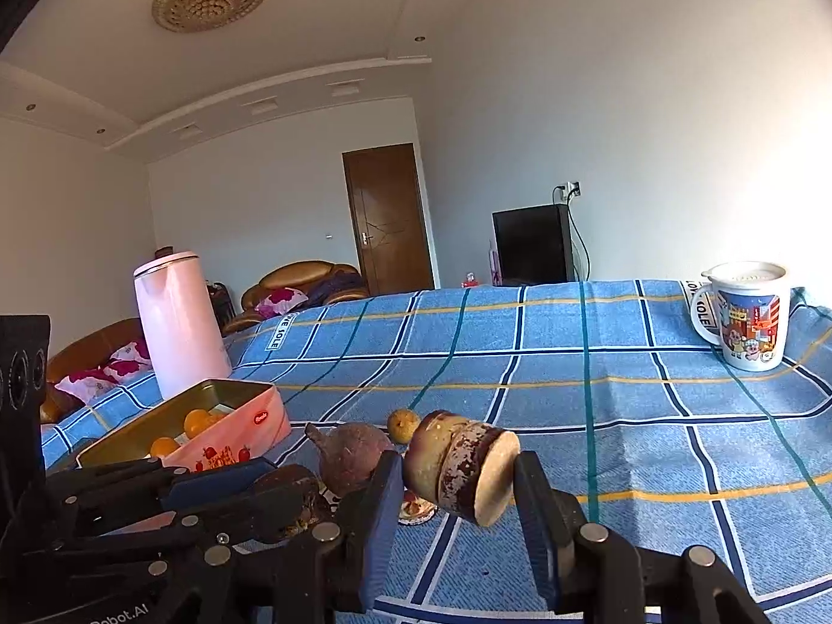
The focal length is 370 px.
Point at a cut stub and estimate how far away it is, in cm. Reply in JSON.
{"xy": [476, 468], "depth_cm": 10.4}
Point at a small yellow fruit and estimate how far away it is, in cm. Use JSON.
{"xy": [403, 422], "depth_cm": 27.4}
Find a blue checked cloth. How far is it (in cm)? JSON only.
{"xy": [557, 378], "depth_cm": 34.3}
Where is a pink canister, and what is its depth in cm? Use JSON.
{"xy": [181, 332], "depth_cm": 43.9}
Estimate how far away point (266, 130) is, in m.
3.33
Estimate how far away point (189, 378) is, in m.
0.46
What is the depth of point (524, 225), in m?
1.82
